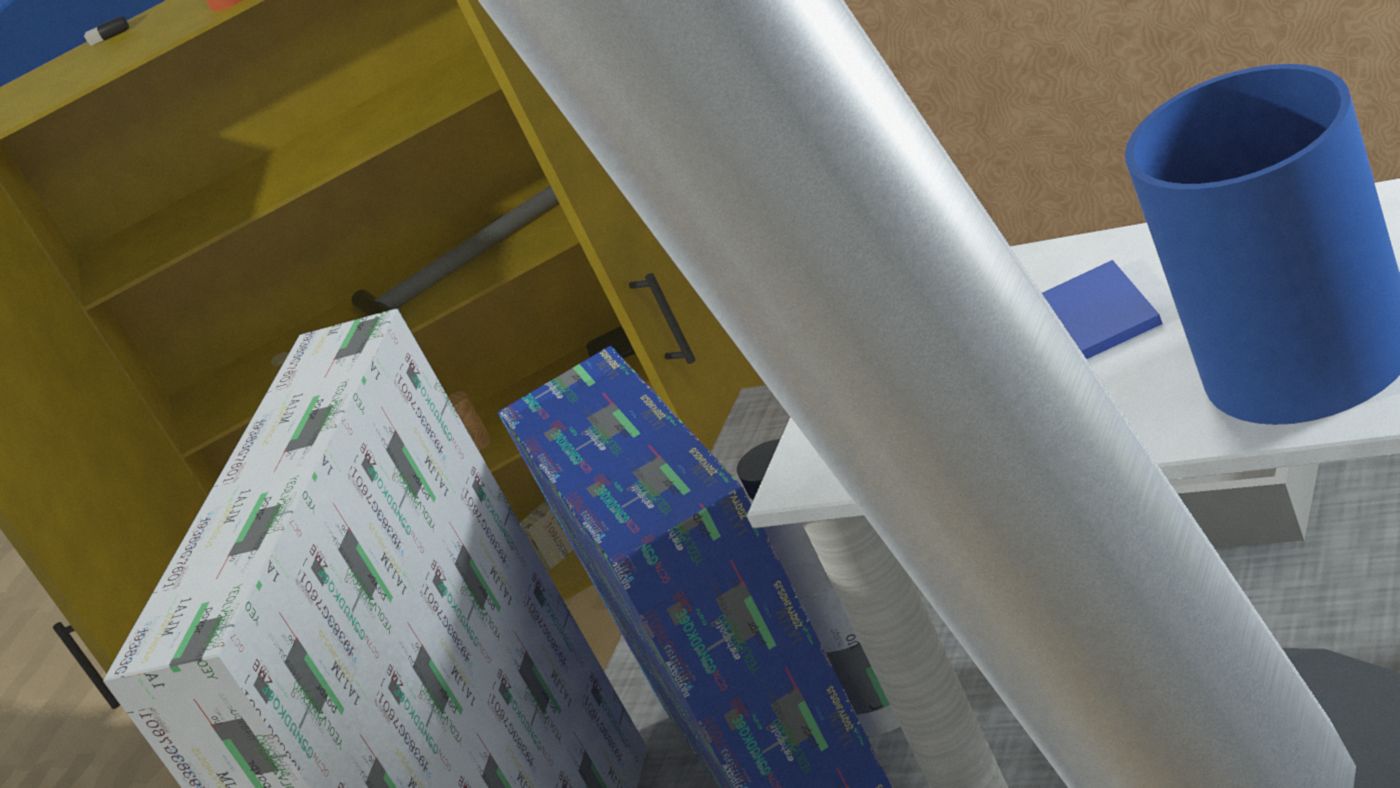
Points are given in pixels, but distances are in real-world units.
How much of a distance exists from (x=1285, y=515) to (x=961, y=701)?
24.4 cm

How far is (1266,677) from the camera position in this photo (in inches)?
22.47

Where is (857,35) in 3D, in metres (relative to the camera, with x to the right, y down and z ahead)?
(0.037, -0.085, 0.507)

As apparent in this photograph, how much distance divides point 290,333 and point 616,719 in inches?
70.61

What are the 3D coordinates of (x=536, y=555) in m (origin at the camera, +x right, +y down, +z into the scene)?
(-0.079, 0.078, 1.036)

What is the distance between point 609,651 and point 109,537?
2.224 feet

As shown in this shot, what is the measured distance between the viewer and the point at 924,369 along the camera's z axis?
516mm

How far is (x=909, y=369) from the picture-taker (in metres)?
0.515

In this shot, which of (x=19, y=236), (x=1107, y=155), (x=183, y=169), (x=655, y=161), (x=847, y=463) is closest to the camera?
(x=655, y=161)

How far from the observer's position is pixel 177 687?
2.614ft

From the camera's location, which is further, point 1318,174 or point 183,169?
point 183,169

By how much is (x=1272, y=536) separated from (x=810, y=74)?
0.617m

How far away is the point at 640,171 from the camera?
1.654 ft

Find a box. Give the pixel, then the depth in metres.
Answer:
(366, 604), 0.884 metres

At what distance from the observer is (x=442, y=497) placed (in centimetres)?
96.3

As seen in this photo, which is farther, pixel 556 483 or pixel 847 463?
pixel 556 483

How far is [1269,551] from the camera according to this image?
103.6cm

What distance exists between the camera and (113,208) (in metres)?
2.658
